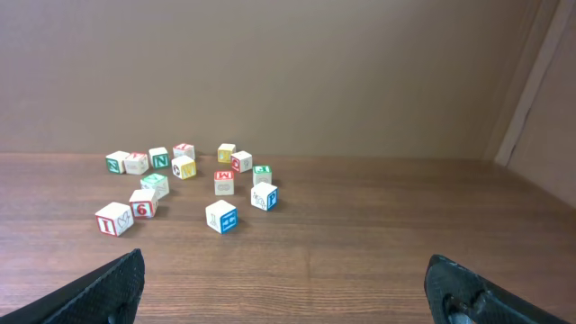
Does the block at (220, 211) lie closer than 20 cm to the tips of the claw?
No.
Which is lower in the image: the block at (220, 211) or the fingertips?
The fingertips.
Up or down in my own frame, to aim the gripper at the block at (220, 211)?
Down.
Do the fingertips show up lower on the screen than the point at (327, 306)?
No.
